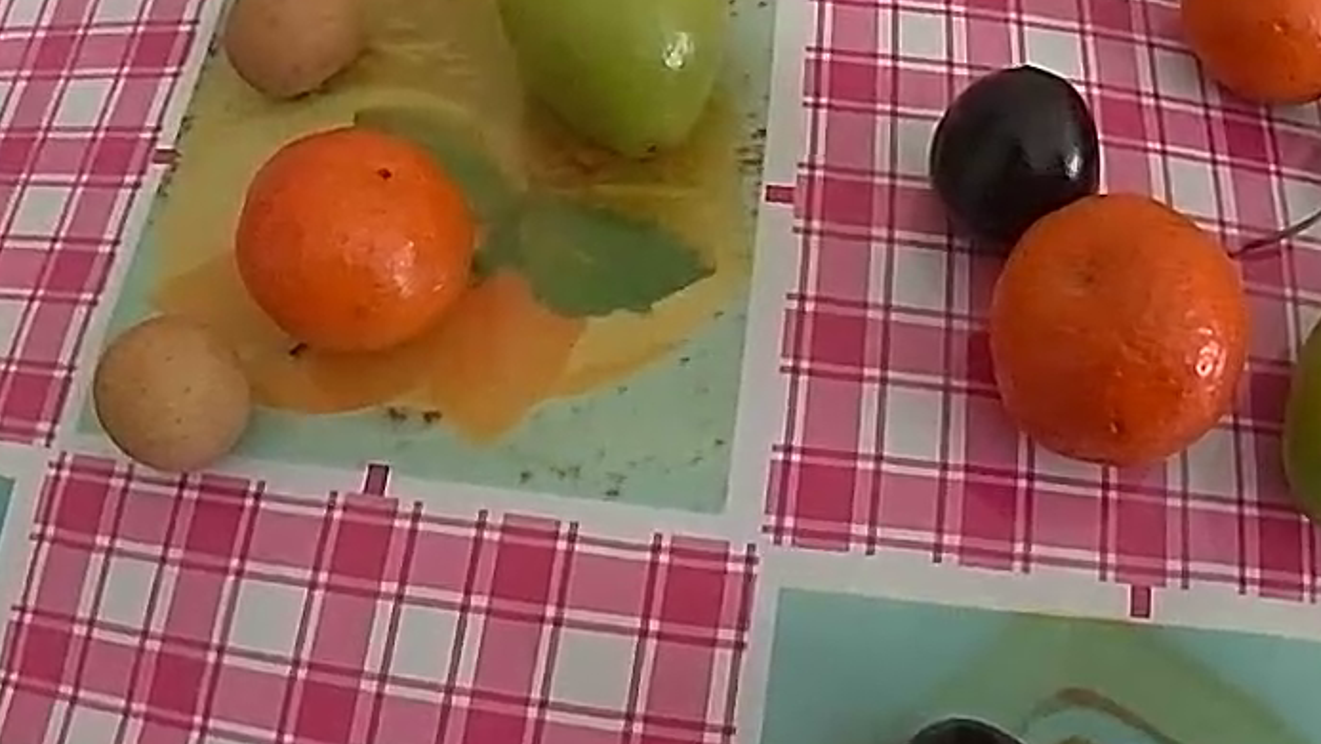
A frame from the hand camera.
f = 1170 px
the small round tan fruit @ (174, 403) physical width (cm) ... 2.5
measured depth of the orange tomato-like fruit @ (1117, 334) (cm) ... 14.8
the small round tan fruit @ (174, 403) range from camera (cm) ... 17.6
